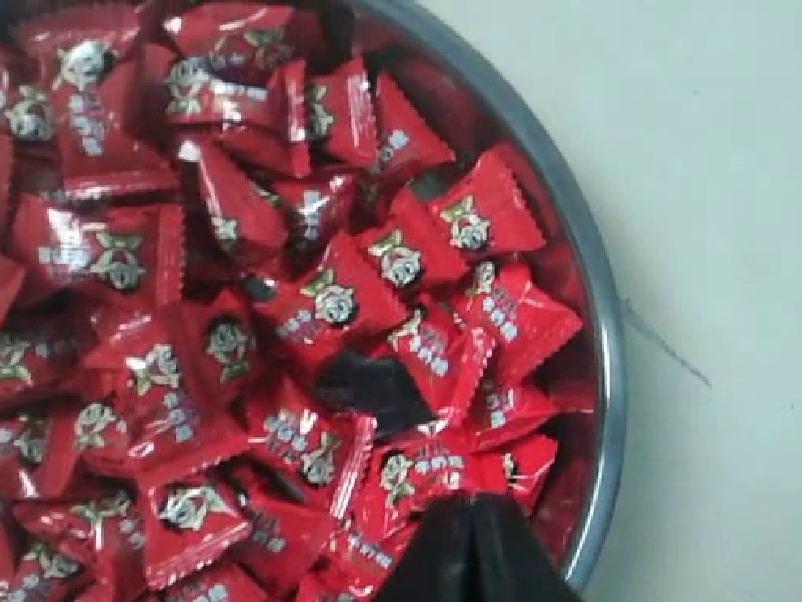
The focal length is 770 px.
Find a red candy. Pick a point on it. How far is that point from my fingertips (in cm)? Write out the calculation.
Where the fingertips would meet: pixel (473, 548), depth ≈ 12.0 cm
Red candy: pixel (502, 302), depth ≈ 21.6 cm
Ahead = object depth − fingertip depth = 21.6 − 12.0 = 9.6 cm
Right of the fingertips ≈ 0.8 cm
Down from the fingertips ≈ -4.3 cm
Distance = √(ahead² + right² + down²) = √(9.6² + 0.8² + (-4.3)²) = 10.5 cm
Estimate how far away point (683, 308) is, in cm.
24.6
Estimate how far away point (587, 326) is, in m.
0.208
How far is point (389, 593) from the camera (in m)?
0.086
